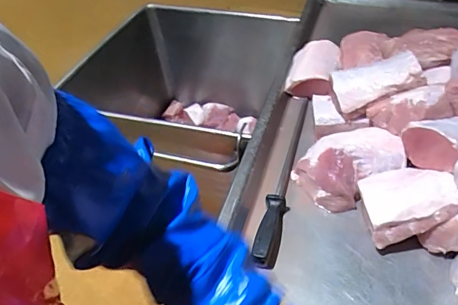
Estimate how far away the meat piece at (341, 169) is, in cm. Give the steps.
Opposite edges: (316, 204), (398, 136)
Real size ≈ 18.9 cm
Apparent size = √((398 - 316)² + (204 - 136)²) = 107 px
Focal length ≈ 410 px
Depth = focal length × real size / apparent size = 410 × 18.9 / 107 = 72.4 cm
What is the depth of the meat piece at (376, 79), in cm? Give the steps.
Opposite edges: (335, 95), (421, 66)
Real size ≈ 16.7 cm
Apparent size = √((421 - 335)² + (95 - 66)²) = 91 px
Depth = focal length × real size / apparent size = 410 × 16.7 / 91 = 75.2 cm
